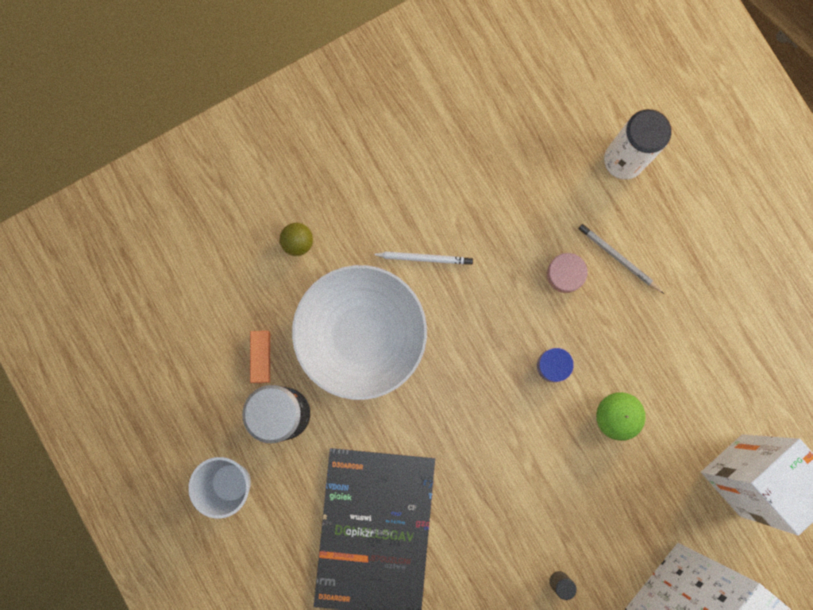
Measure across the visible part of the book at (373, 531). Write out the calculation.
True size ≈ 13.1 cm
Endpoints: (321, 527), (427, 537)
Apparent size = √((427 - 321)² + (537 - 527)²) = 106 px
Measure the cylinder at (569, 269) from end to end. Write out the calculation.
True size ≈ 5.2 cm
Endpoints: (552, 287), (581, 258)
Apparent size = √((581 - 552)² + (287 - 258)²) = 41 px
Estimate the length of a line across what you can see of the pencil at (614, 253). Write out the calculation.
True size ≈ 13.7 cm
Endpoints: (579, 226), (664, 293)
Apparent size = √((664 - 579)² + (293 - 226)²) = 108 px
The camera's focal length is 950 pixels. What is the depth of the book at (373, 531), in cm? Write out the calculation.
Depth = focal length · true size / apparent size = 950 · 13.1 / 106 = 117.4 cm
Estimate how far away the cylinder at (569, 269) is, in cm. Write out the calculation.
Depth = focal length · true size / apparent size = 950 · 5.2 / 41 = 120.5 cm
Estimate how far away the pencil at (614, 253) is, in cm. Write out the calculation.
Depth = focal length · true size / apparent size = 950 · 13.7 / 108 = 120.5 cm
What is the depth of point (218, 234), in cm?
122.6
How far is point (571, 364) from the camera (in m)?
1.176
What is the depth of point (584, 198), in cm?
122.9
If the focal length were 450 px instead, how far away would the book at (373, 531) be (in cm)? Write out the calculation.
Depth = focal length · true size / apparent size = 450 · 13.1 / 106 = 55.6 cm
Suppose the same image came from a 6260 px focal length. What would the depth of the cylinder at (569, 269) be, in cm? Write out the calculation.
Depth = focal length · true size / apparent size = 6260 · 5.2 / 41 = 794.0 cm
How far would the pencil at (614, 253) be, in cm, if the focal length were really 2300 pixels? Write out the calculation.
Depth = focal length · true size / apparent size = 2300 · 13.7 / 108 = 291.8 cm
